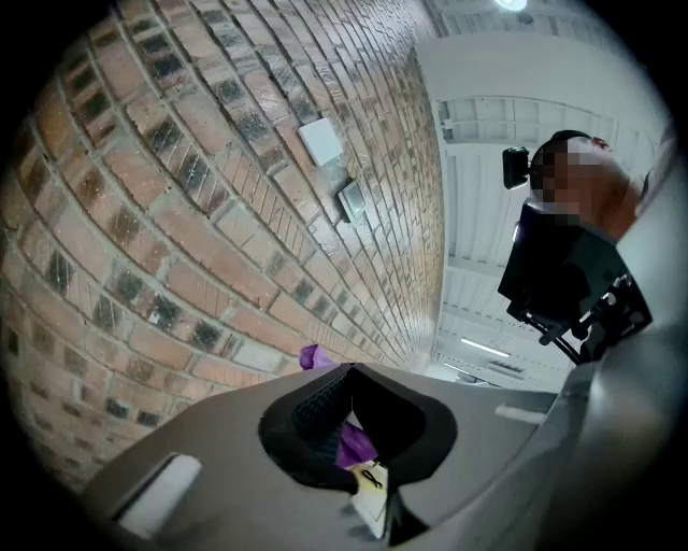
| nearer item, the panel at (350, 200) vs point (418, 349) | The panel at (350, 200) |
| nearer item, point (256, 304) vs point (405, 221) | Point (256, 304) |
| nearer item, point (373, 220) vs point (219, 189) | Point (219, 189) |
| nearer item, point (216, 297) vs point (401, 288) | Point (216, 297) |
| Euclidean point (256, 304)–the panel at (350, 200) | 324 millimeters |
